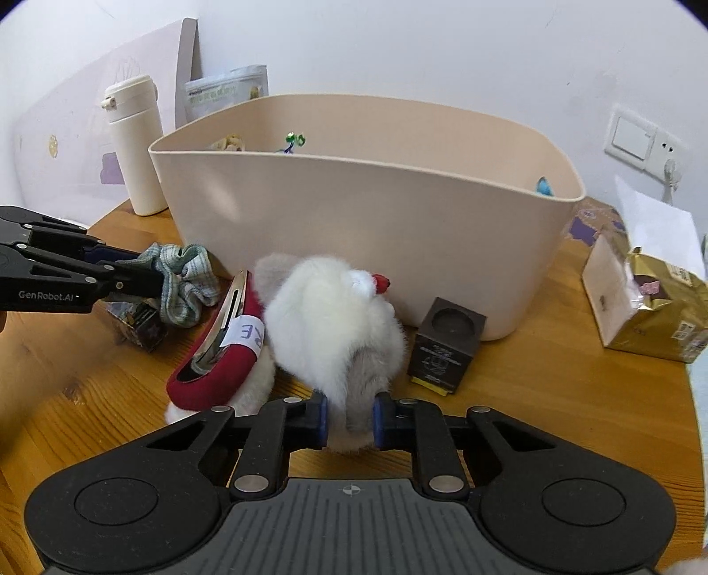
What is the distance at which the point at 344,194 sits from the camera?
0.153 metres

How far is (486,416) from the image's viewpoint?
0.086 meters

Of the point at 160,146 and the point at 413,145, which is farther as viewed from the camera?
the point at 413,145

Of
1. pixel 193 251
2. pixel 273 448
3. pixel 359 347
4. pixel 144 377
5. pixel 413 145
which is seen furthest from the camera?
pixel 413 145

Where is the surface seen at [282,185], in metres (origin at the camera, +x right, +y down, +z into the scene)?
(-0.036, -0.064, 0.159)

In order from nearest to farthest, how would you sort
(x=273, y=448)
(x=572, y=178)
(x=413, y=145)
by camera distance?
(x=273, y=448) → (x=572, y=178) → (x=413, y=145)

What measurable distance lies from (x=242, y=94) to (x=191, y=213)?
0.278 metres

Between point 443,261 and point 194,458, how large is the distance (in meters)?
0.145

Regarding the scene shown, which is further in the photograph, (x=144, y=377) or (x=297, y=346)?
(x=144, y=377)

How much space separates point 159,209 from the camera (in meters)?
0.358

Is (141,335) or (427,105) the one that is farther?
(427,105)

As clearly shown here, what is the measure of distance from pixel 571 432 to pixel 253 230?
0.787 feet

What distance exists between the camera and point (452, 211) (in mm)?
142

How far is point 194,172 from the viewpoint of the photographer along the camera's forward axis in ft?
0.564

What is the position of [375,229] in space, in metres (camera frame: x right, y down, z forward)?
(0.012, -0.041, 0.164)

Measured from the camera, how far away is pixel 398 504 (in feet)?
0.170

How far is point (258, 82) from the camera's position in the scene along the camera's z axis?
370 millimetres

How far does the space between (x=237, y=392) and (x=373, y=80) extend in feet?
1.749

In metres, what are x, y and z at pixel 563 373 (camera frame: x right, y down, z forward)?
(0.151, 0.045, 0.199)

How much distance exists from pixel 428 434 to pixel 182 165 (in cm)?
19.6

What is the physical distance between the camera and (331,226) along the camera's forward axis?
0.560 ft

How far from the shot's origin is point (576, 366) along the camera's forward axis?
0.664 feet

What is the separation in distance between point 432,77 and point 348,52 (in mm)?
148
